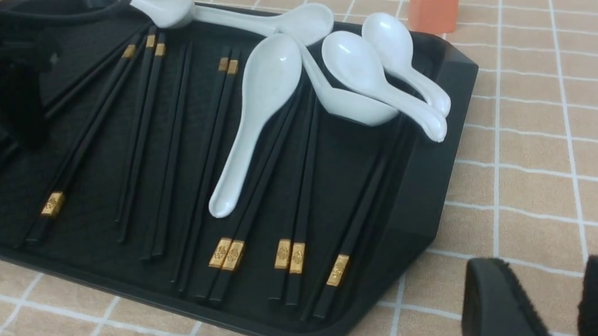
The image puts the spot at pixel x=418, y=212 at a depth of 11.1 in.
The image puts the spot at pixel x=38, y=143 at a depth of 15.5 in.
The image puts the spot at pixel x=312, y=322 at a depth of 10.5 in.
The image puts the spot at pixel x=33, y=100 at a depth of 14.4 in.
